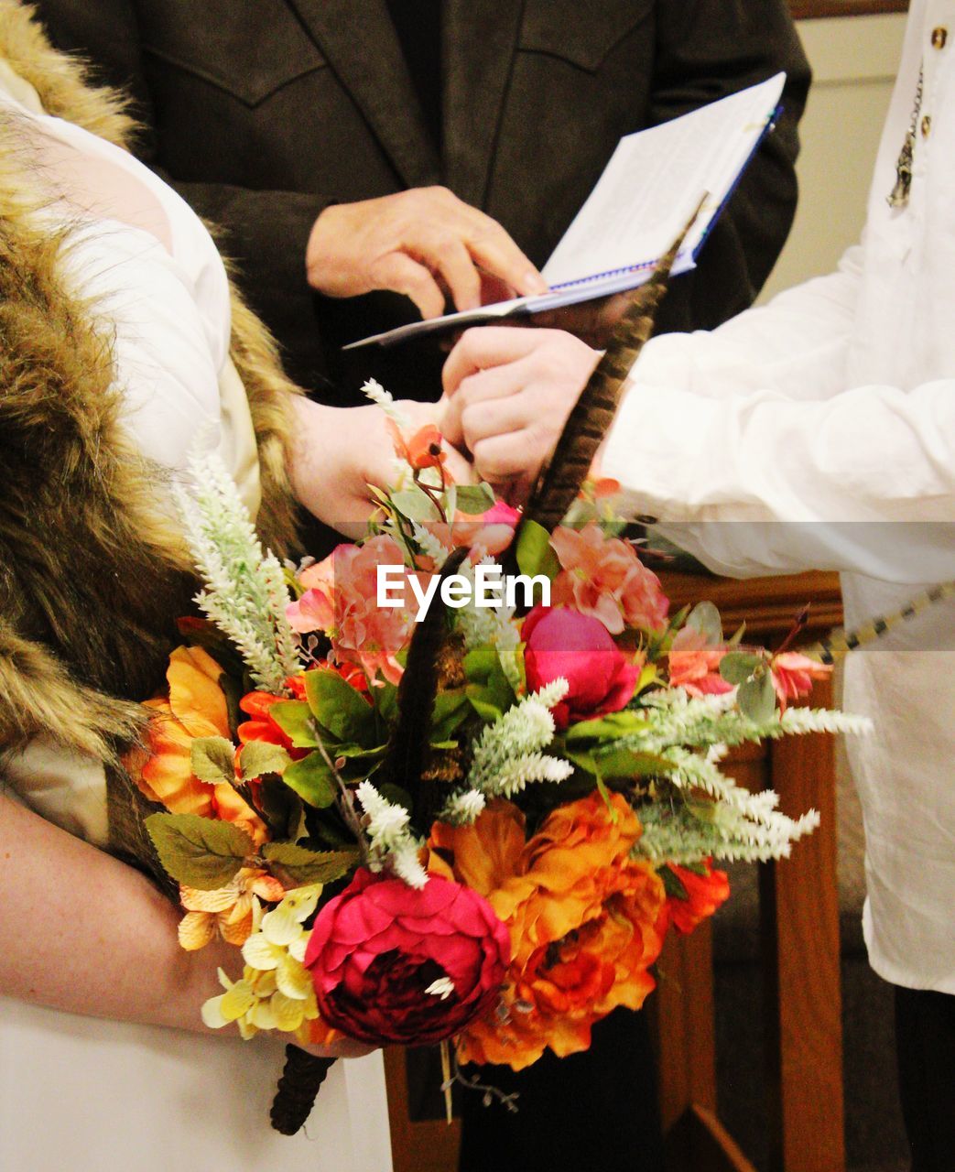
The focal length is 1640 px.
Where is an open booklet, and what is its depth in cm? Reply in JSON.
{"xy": [640, 206], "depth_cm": 107.5}
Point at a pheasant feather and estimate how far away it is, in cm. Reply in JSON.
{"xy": [599, 397], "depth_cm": 77.1}
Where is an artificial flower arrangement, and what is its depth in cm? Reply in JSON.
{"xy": [452, 773], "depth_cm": 78.4}
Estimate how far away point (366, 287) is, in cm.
111.4
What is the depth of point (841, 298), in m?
1.191
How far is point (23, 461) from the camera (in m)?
0.809
